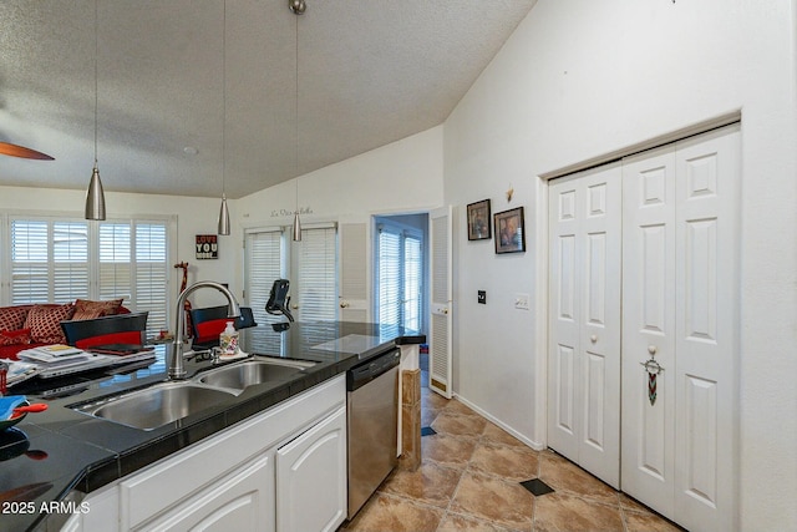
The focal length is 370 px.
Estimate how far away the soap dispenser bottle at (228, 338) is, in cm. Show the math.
Edges: (228, 320), (229, 356)
Actual size ≈ 16.8 cm
Size in the image = √((229 − 228)² + (356 − 320)²) = 36 px
Distance = focal length × actual size ÷ size in the image = 370 × 16.8 ÷ 36 = 172.7 cm
